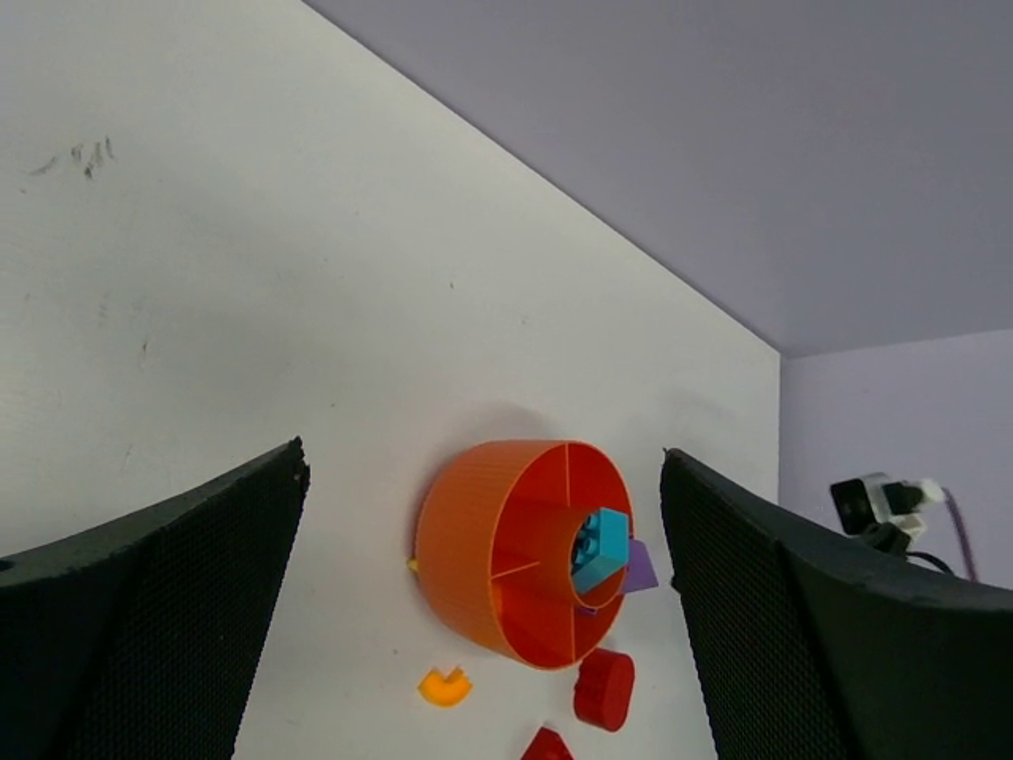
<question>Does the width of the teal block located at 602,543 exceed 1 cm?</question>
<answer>Yep.</answer>
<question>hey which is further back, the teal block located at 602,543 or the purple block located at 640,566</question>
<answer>The purple block.</answer>
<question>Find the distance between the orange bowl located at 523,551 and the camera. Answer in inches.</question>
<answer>About 15.6 in.</answer>
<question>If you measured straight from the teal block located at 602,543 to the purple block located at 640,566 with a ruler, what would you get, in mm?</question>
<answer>About 90 mm.</answer>
